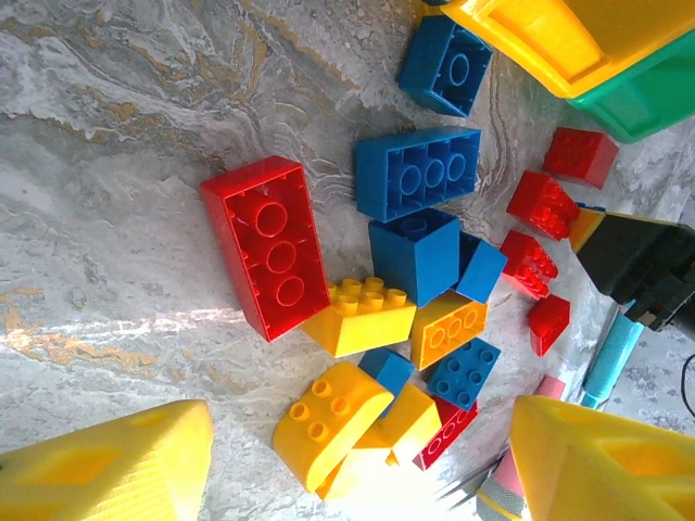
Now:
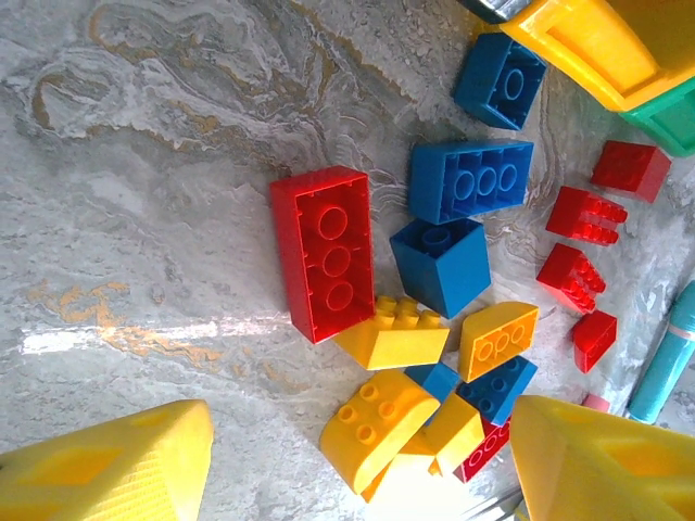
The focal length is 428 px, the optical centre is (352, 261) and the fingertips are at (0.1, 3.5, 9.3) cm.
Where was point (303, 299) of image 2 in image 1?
[249, 296]
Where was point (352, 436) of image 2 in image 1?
[304, 435]
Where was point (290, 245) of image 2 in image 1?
[228, 241]
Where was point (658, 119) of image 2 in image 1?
[604, 106]
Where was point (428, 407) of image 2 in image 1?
[382, 400]
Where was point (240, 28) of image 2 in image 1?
[155, 5]
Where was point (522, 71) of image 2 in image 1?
[467, 55]
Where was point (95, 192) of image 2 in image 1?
out of view
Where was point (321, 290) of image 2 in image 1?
[269, 287]
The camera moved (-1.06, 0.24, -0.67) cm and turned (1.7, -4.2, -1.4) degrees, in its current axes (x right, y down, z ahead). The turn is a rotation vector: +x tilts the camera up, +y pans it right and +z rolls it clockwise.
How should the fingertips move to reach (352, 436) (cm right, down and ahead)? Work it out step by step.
Match in image 1: (304, 435)
Lens distortion: small
With the camera's turn undone = (304, 435) rotated by (-1.7, 4.2, 1.4) degrees = (331, 448)
Parallax in x = 331 - 352 = -21 px
Pixels from centre = 331 - 352 = -21 px
Depth = (focal length * move right - pixels from centre * move ahead) / parallax = (428 * (-1.06) - (-21) * (-0.67)) / (-21) = (-453.68 - 14.07) / (-21) = -467.75 / (-21) = 22.3 cm
Right of the camera = (x - centre x) * depth / focal length = (352 - 352) * 22.3 / 428 = 0.0 cm
Down from the camera = (y - centre y) * depth / focal length = (436 - 261) * 22.3 / 428 = 9.1 cm
From the fingertips = (right, down, depth) - fingertips = (0.0, 9.1, 22.3) - (0.1, 3.5, 9.3) = (-0.1, 5.6, 13.0) cm
If I closed now, would that point be between the fingertips? no
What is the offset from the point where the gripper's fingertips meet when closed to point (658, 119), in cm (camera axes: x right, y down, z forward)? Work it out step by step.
Match in image 1: (604, 106)
Lens distortion: small
With the camera's turn undone = (604, 106) rotated by (-1.7, 4.2, 1.4) degrees = (649, 120)
Parallax in x = 649 - 658 = -9 px, too small to triangulate
Estimated depth ~ 25.2 cm
Right of the camera ~ 18.3 cm
Down from the camera ~ -8.5 cm
From the fingertips = (right, down, depth) - fingertips = (18.3, -8.5, 25.2) - (0.1, 3.5, 9.3) = (18.2, -12.0, 15.9) cm
If I closed now, would that point be between the fingertips? no
